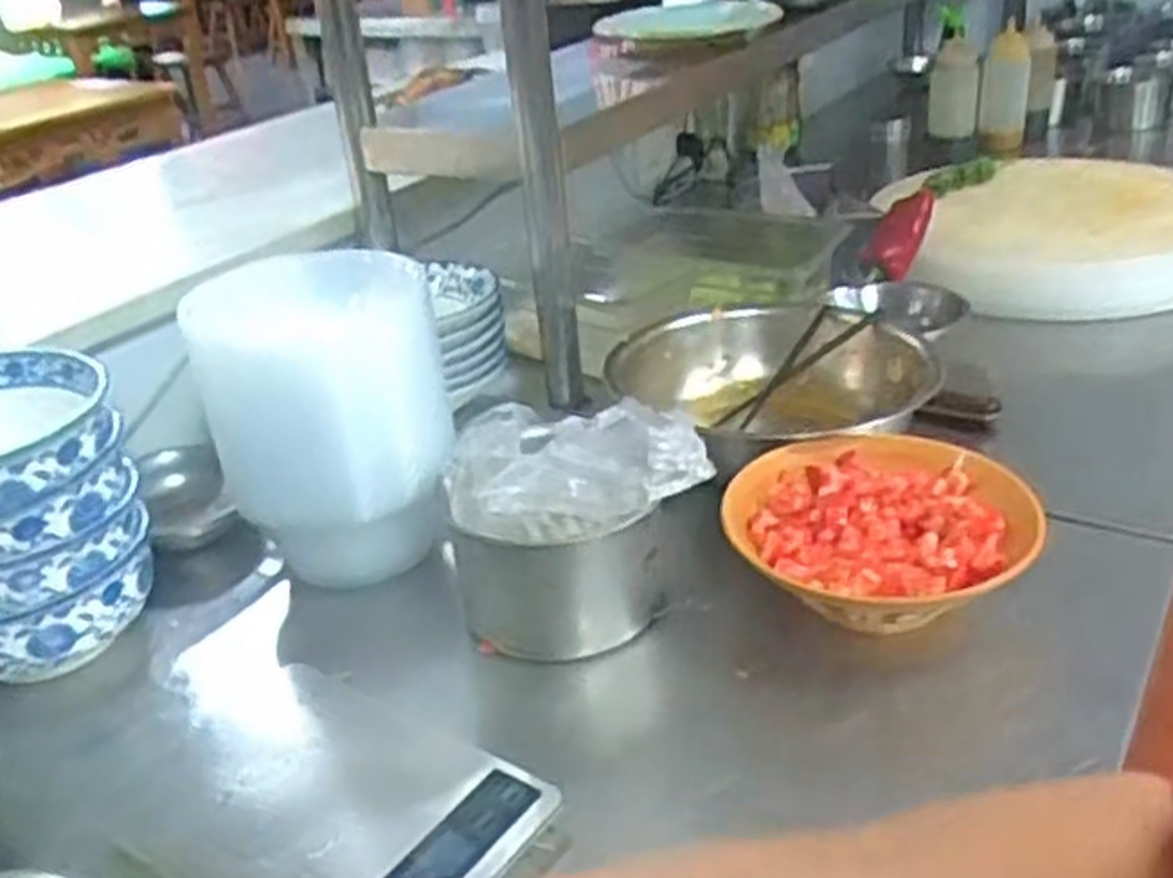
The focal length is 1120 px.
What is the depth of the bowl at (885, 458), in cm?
78.6
